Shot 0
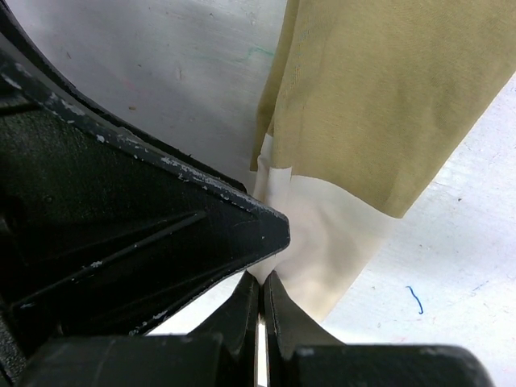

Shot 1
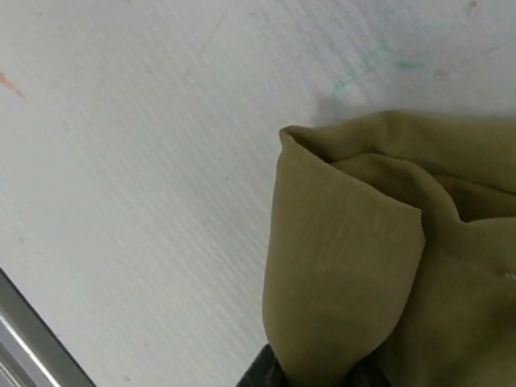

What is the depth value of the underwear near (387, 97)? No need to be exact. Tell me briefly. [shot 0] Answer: Close to 115 mm.
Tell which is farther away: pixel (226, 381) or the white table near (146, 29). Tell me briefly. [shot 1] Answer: Probably pixel (226, 381).
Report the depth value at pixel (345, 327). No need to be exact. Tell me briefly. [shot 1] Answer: The depth is 103 mm.
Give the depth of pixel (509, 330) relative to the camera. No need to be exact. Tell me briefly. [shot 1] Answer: Depth: 116 mm.
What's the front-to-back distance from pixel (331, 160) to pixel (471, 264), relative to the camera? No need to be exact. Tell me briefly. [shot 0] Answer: Pixel (471, 264) is farther by 39 mm.
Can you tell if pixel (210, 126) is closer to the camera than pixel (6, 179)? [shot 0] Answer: no
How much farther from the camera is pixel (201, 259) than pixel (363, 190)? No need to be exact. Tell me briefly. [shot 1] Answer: Pixel (201, 259) is farther by 69 mm.
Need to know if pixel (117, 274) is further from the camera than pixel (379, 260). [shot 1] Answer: yes
